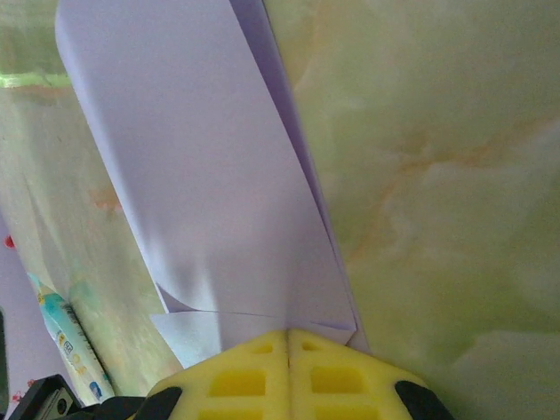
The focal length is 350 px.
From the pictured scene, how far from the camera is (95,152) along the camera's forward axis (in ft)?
0.52

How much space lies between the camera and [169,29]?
8.7 cm

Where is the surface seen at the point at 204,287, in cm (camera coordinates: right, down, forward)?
(-2.6, 2.6, 11.8)

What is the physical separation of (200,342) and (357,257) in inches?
3.59

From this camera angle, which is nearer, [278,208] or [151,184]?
[278,208]

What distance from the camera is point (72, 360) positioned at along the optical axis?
0.32 metres

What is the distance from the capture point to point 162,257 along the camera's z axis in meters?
0.13

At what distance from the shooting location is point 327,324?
0.08 metres

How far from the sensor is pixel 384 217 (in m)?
0.06

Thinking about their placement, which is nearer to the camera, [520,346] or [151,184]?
[520,346]

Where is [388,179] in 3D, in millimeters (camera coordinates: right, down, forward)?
(19, -5, 60)

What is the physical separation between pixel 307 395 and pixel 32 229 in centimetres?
40.5

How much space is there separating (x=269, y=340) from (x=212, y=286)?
1.51 inches

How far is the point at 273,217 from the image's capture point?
83mm

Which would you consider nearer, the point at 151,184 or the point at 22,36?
the point at 151,184

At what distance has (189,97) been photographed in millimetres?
90

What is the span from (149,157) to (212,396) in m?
0.08

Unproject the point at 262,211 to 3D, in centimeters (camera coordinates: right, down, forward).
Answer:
(-0.4, 0.0, 8.5)

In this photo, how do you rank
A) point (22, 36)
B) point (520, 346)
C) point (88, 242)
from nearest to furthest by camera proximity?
point (520, 346) < point (22, 36) < point (88, 242)

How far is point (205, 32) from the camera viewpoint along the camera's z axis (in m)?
0.08

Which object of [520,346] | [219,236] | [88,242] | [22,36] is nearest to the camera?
[520,346]

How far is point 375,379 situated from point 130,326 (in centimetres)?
18.4

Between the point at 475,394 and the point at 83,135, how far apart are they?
0.18 meters
